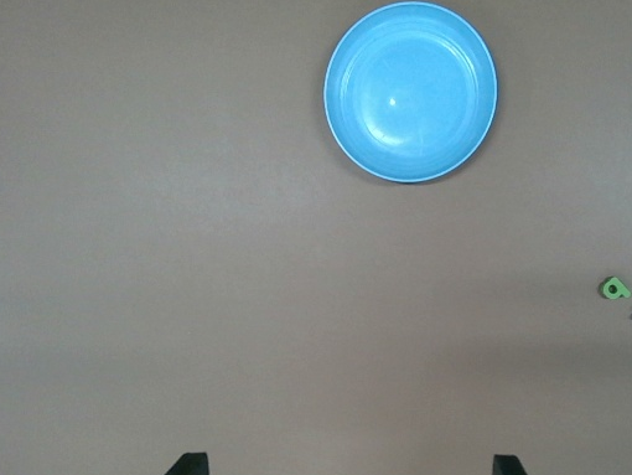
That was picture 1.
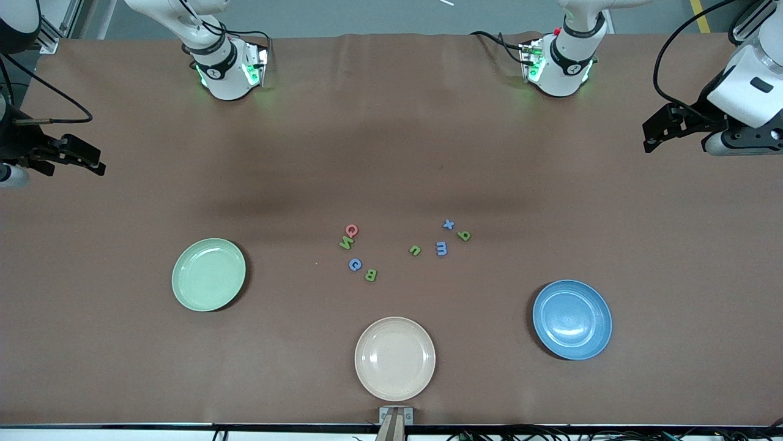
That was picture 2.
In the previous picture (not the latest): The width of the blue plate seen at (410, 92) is 200 mm.
